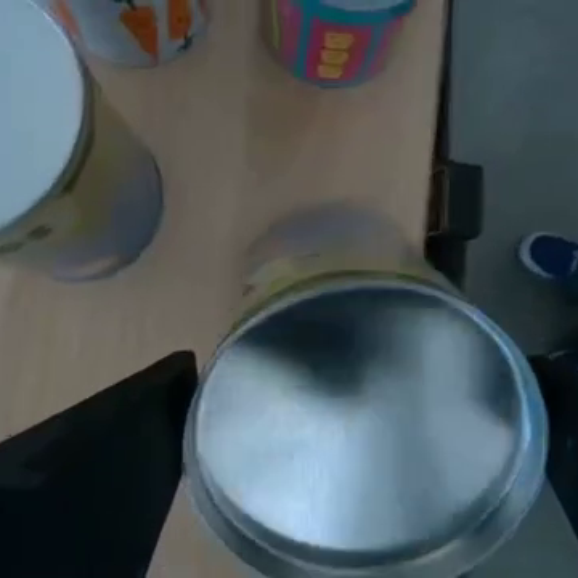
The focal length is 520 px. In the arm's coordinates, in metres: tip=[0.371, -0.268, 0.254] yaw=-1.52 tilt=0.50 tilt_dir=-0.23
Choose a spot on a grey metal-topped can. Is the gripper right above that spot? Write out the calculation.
Grey metal-topped can: at (365, 426)
Going straight down, the gripper lands at: (371, 384)
Error right in the picture: about -0.003 m
Error up in the picture: about -0.007 m
Picture right, in the arm's axes = (cos(yaw), sin(yaw)) = (cos(-1.52), sin(-1.52)) = (0.051, -0.999)
Picture up, in the arm's axes = (-sin(yaw), cos(yaw)) = (0.999, 0.051)
Move = error right * picture right + error up * picture up = -0.003 * (0.051, -0.999) + (-0.007) * (0.999, 0.051) = (-0.007, 0.003) m
New position = tip + move = (0.371, -0.268) + (-0.007, 0.003) = (0.364, -0.265) m
Distance to move = sqrt((-0.007)^2 + 0.003^2) = 0.008 m
Lined up (within 0.02 m)? 0.008 < 0.02, so yes
